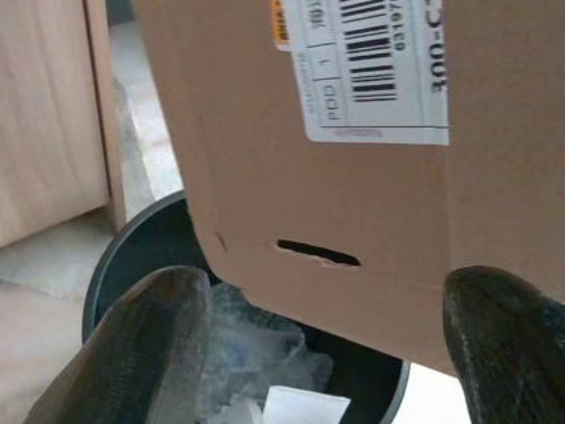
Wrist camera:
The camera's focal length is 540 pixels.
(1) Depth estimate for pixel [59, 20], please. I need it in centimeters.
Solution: 47.0 centimeters
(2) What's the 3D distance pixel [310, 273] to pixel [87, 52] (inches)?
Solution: 14.8 inches
